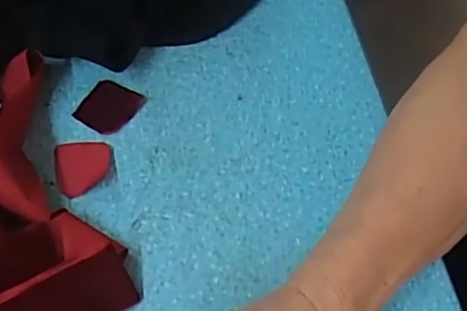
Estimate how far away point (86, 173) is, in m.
0.360
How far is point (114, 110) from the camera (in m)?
0.376
